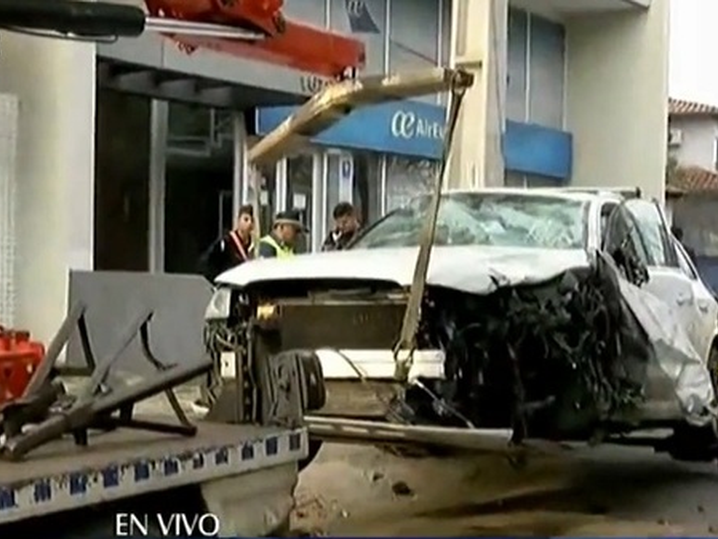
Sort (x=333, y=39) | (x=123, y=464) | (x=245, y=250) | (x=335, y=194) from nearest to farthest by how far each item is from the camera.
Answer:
(x=123, y=464) < (x=333, y=39) < (x=245, y=250) < (x=335, y=194)

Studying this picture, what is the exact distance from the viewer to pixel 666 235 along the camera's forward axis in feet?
35.2

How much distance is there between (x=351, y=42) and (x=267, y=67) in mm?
6652

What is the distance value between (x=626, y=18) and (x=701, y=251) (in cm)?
673

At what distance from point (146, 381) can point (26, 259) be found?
364 inches

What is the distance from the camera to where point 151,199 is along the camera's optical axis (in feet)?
59.0

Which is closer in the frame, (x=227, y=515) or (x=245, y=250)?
(x=227, y=515)

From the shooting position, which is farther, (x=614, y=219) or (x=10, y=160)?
(x=10, y=160)

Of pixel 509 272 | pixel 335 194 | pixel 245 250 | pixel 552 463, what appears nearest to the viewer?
pixel 509 272

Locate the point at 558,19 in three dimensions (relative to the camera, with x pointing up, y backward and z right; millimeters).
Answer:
(4707, -28799, 3772)

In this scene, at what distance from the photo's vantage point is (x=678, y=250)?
10923 mm

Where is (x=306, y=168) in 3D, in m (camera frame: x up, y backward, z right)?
(1.33, -20.27, -0.70)

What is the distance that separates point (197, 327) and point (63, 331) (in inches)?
348

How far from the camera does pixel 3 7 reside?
18.4ft

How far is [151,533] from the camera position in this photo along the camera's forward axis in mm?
5302

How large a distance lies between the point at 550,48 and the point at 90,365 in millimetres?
22883

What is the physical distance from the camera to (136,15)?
6.32m

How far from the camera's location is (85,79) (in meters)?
15.2

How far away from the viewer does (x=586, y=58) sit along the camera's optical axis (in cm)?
2909

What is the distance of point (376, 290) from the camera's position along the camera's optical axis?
26.9 feet

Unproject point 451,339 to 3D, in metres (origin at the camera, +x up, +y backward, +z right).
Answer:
(-0.37, -8.05, 0.49)

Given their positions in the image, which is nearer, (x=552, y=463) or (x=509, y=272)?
(x=509, y=272)

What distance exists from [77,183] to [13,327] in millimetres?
1533
